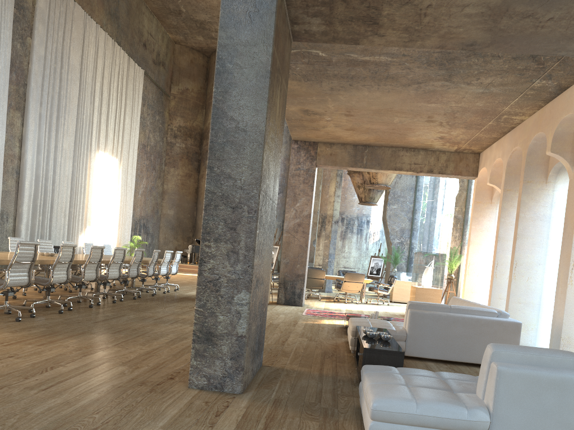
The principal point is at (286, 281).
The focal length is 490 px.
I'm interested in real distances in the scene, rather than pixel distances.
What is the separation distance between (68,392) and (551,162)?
26.2ft

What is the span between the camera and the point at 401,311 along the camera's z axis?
42.0ft

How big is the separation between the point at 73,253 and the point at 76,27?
39.9 ft

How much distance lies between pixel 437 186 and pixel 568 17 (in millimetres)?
25374

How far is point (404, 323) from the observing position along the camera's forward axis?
6.30 m

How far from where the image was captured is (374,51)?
6295 millimetres

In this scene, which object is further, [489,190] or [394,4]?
[489,190]

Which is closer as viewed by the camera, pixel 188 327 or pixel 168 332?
pixel 168 332

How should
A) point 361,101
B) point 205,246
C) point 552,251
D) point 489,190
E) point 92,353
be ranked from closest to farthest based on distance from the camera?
point 205,246 < point 92,353 < point 361,101 < point 489,190 < point 552,251

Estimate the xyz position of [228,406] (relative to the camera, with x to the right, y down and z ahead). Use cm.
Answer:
(-43, 91, 359)

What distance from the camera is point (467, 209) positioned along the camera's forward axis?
22083 millimetres

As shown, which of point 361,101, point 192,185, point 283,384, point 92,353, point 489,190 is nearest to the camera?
point 283,384

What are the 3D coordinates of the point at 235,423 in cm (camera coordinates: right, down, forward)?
(-34, 94, 325)

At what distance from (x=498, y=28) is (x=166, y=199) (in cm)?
2320

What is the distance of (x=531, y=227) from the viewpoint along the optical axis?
27.3 ft

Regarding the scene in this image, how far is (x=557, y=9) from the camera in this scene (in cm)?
386

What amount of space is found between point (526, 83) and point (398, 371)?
5341 mm

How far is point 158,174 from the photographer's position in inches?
983

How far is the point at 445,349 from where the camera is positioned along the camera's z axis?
6.05m

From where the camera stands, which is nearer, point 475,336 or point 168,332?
point 475,336

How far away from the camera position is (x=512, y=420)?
2816 millimetres

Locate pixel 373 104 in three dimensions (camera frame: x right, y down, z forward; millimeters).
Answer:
(1463, -3016, 8377)

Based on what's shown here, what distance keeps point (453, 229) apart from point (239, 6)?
511 inches
